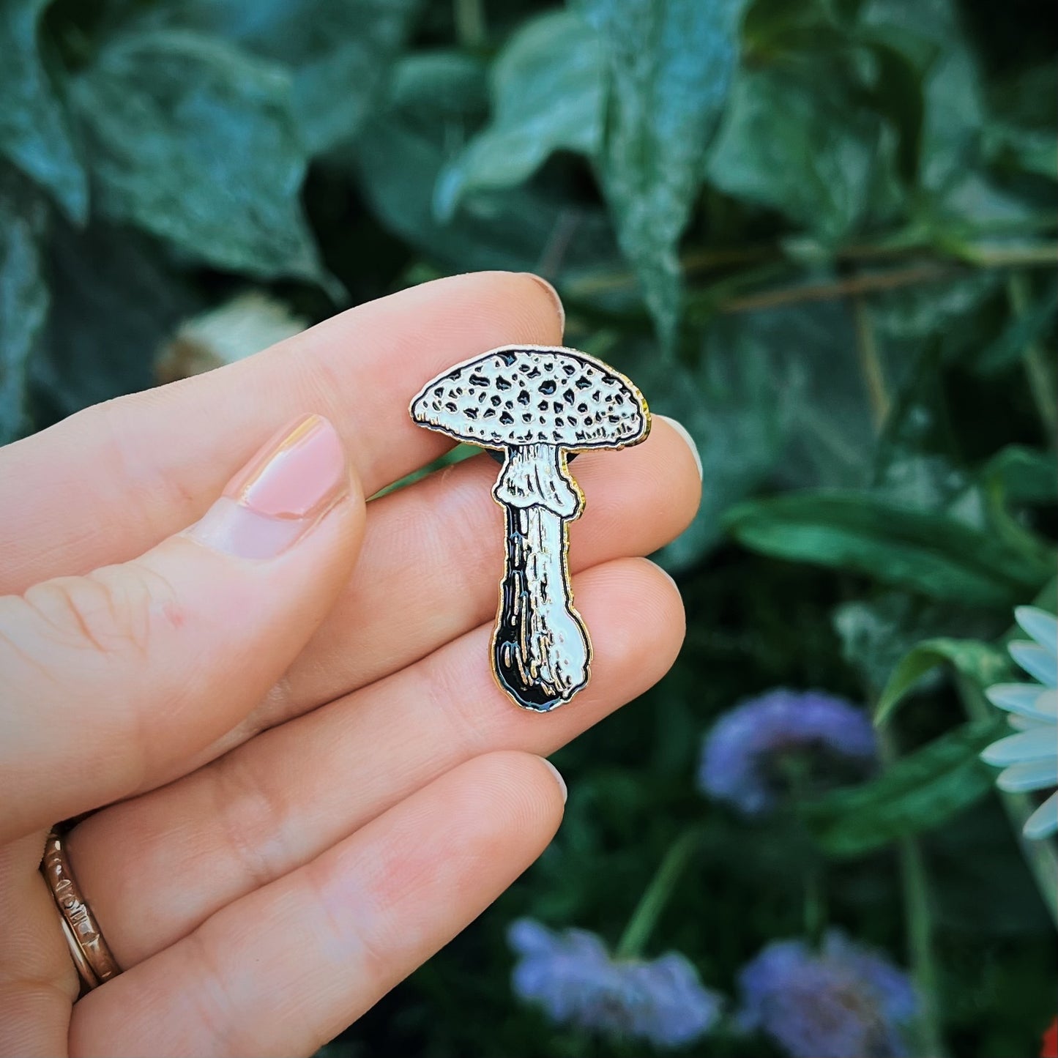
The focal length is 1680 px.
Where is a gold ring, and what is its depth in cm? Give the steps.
Position in the image: (76, 917)
Endpoints: (49, 835), (102, 983)
Span in the image = √((102 − 49)² + (983 − 835)²) = 157 px
Physical span ≈ 1.8 cm
Distance from the camera = focal length × physical span ÷ span in the image = 1680 × 1.8 ÷ 157 = 19.3 cm
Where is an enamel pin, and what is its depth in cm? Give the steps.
Position in the image: (537, 494)
Endpoints: (531, 345), (544, 710)
Span in the image = √((544 − 531)² + (710 − 345)²) = 365 px
Physical span ≈ 4.2 cm
Distance from the camera = focal length × physical span ÷ span in the image = 1680 × 4.2 ÷ 365 = 19.3 cm
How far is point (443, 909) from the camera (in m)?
0.18
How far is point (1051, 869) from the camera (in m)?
0.19
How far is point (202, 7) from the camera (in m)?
0.23
